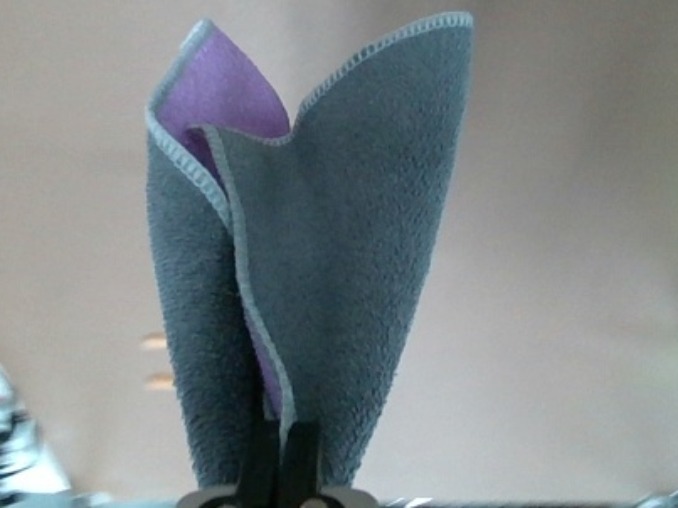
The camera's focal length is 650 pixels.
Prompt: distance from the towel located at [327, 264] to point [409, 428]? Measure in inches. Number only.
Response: 36

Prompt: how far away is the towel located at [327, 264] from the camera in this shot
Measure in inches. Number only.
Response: 7

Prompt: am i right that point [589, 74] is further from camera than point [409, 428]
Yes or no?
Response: no

